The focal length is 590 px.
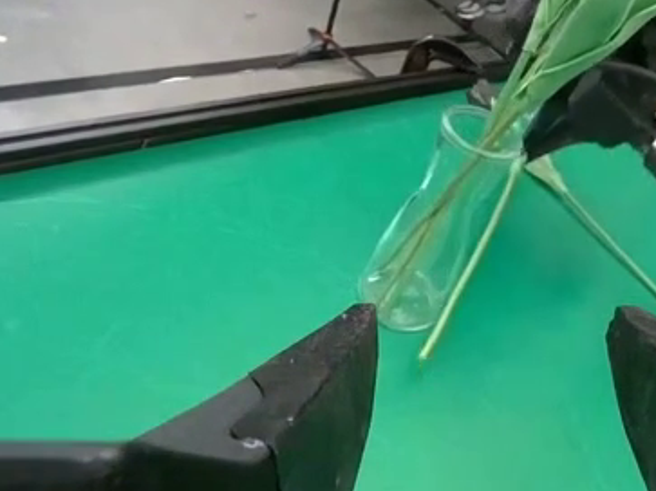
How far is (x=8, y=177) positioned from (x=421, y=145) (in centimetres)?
33.0

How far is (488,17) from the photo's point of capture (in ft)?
9.157

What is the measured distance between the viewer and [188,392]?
0.338 meters

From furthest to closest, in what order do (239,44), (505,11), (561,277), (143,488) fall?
(505,11)
(239,44)
(561,277)
(143,488)

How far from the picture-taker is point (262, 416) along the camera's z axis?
6.7 cm

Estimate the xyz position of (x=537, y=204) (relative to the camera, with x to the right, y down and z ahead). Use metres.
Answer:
(0.199, -0.039, 0.533)

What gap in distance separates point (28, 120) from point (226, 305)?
5.152 ft

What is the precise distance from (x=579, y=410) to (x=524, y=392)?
0.131 ft

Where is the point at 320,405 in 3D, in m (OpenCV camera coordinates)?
(-0.001, 0.020, 0.077)

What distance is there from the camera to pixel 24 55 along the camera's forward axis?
1908 mm

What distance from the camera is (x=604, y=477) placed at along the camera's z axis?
345 millimetres

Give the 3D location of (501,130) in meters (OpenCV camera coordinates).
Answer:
(0.088, -0.058, 0.287)

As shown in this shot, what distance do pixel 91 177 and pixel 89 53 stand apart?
1764 millimetres

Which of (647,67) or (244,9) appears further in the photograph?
(244,9)

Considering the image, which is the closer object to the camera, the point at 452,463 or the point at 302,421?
the point at 302,421

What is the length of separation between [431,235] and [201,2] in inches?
92.26

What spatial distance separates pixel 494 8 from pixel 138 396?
2.901m

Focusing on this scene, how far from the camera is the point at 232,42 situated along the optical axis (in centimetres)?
225.3

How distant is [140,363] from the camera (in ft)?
1.131

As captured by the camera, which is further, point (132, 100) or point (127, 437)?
point (132, 100)

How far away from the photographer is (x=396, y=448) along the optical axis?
1.107 feet

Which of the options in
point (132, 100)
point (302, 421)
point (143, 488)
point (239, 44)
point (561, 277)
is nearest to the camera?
point (143, 488)

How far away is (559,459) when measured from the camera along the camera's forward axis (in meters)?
0.349
